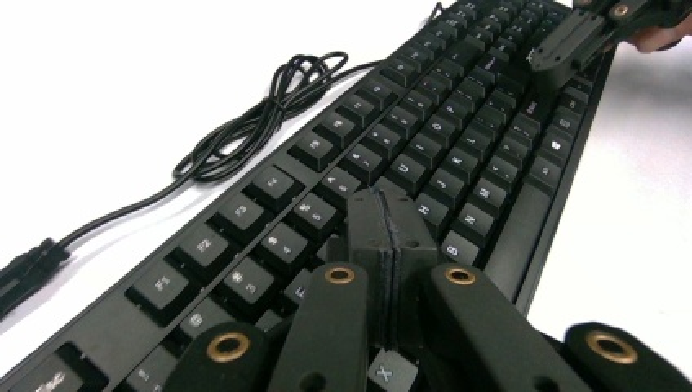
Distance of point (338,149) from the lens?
17.3 centimetres.
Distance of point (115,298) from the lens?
11.9 centimetres.
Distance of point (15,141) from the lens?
17.3 centimetres.
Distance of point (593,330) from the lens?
5.7 centimetres.
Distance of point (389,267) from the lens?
7.4 centimetres.
